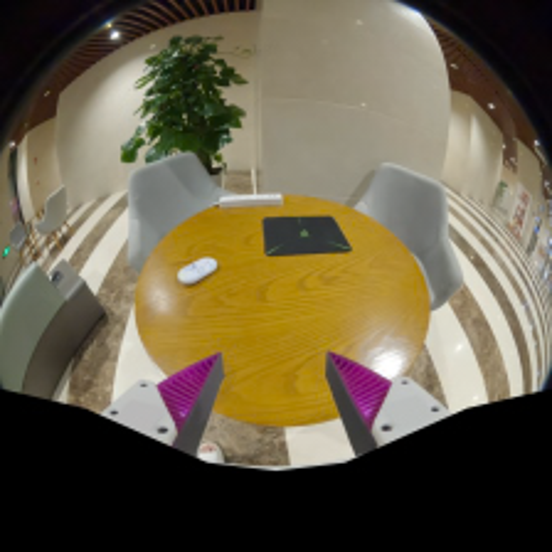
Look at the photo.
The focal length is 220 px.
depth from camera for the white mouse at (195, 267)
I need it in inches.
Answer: 19.7 in
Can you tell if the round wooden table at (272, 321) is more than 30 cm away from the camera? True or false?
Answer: True
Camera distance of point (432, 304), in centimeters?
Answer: 89.3 cm
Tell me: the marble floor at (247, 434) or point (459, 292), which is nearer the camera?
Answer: The marble floor at (247, 434)
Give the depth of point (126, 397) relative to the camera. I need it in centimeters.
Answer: 7.4 cm
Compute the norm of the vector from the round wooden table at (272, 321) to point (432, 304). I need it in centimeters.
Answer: 94.4 cm
